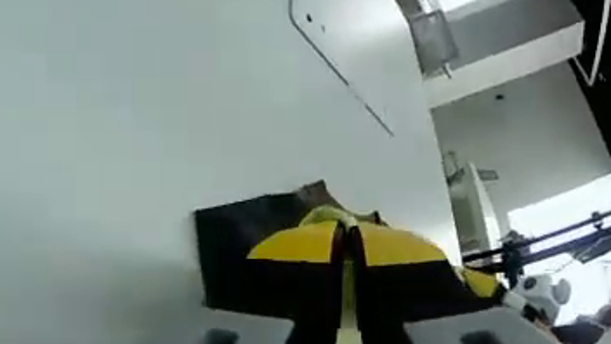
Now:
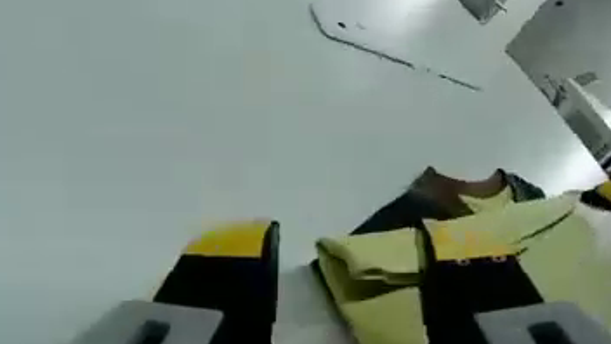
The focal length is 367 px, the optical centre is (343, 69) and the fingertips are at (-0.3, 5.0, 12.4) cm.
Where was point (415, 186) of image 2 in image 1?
[305, 192]
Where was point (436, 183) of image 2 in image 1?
[323, 198]
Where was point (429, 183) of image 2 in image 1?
[318, 195]
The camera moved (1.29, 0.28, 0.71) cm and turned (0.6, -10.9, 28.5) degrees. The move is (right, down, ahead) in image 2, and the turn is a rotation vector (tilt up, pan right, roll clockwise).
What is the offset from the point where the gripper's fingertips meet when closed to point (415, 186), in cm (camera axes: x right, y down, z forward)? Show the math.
Same point in image 1: (305, 192)
Lens distortion: too large to triangulate
Depth by eye ≈ 22.6 cm
Right of the camera ≈ 4.7 cm
Down from the camera ≈ 7.6 cm
Offset = (right, down, depth) − fingertips = (4.7, 7.6, 22.6) − (-0.3, 5.0, 12.4) = (5.0, 2.6, 10.2) cm
Between the fingers? no
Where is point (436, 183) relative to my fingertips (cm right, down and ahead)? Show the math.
Same point in image 1: (323, 198)
Lens distortion: too large to triangulate
Depth by eye ≈ 24.2 cm
Right of the camera ≈ 6.5 cm
Down from the camera ≈ 7.9 cm
Offset = (right, down, depth) − fingertips = (6.5, 7.9, 24.2) − (-0.3, 5.0, 12.4) = (6.8, 2.9, 11.8) cm
Between the fingers? no
